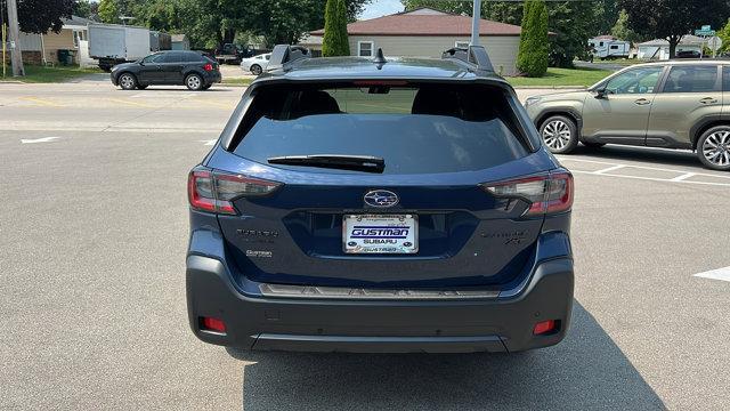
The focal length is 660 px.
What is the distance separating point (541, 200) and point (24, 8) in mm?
43595

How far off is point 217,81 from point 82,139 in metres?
16.2

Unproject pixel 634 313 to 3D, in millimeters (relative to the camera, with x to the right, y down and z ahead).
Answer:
(1980, 791, 4809)

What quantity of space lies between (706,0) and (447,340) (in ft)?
249

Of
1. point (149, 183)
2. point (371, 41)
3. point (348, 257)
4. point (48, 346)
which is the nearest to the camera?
point (348, 257)

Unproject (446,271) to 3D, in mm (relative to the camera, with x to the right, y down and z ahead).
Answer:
(386, 311, 3102)

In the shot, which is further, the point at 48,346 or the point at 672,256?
the point at 672,256

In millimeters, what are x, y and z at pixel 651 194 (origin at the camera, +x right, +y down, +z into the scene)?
(3976, -150, 9078)

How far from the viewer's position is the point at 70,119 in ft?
55.6

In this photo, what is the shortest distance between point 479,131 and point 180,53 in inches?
1080

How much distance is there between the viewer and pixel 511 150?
3.27 m

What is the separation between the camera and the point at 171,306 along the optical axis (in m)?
4.84

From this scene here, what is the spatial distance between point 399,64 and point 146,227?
13.4ft

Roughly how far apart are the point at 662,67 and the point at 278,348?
34.4 ft

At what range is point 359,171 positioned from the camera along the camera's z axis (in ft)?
10.1

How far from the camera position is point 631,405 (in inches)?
139

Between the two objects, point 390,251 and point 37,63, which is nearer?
point 390,251

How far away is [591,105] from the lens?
39.5ft

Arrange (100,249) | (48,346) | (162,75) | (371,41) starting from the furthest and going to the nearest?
(371,41), (162,75), (100,249), (48,346)

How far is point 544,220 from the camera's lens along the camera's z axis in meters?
3.20

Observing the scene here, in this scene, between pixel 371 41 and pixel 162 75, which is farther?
pixel 371 41

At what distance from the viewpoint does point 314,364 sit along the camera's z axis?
13.1ft

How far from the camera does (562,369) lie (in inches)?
155
